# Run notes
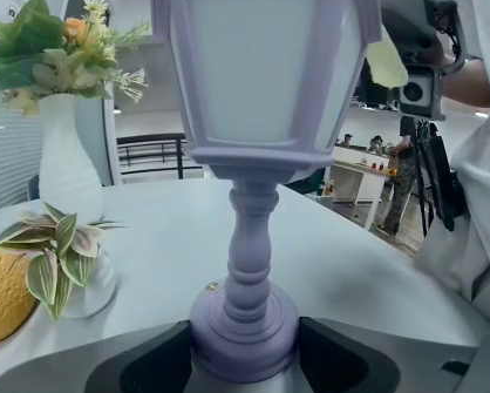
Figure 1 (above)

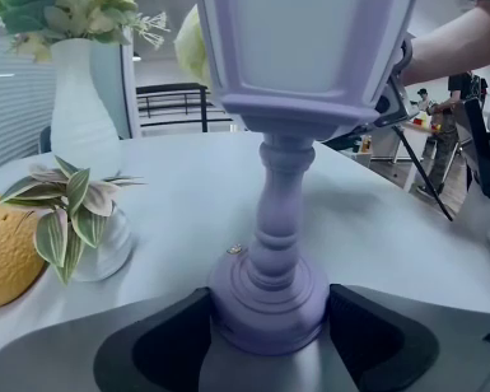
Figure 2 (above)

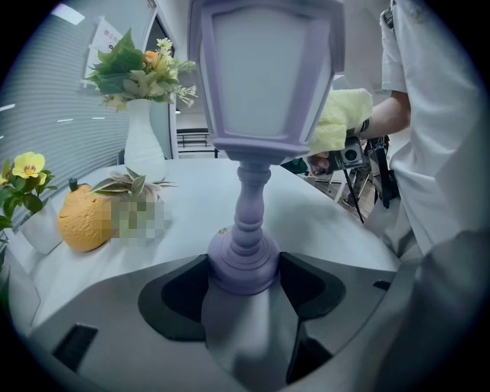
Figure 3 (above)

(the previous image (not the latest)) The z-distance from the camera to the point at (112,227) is 11.6 centimeters.
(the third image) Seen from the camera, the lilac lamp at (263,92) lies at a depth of 3.1 centimeters.
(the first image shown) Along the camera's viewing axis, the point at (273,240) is 22.0 centimeters out.
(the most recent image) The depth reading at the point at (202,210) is 18.1 centimeters.
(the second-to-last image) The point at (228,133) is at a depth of 54.4 centimeters.
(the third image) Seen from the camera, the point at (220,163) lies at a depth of 45.9 centimeters.
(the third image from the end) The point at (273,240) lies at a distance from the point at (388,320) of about 15.4 centimeters.
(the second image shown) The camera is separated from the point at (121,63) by 144.0 centimeters.
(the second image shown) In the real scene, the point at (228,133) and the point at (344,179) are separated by 37.8 centimeters, point to point.
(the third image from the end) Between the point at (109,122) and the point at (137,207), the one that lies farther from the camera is the point at (109,122).
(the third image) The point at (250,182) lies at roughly 6.0 centimeters from the camera.
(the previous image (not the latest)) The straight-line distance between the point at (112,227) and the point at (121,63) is 211.6 centimeters.
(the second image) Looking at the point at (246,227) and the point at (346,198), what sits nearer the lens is the point at (246,227).
